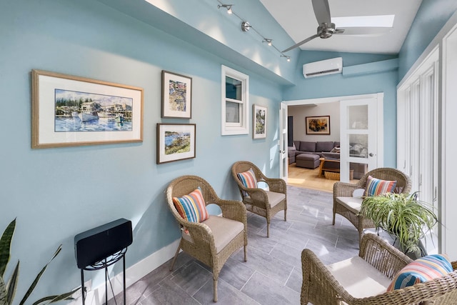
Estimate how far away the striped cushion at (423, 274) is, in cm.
88.2
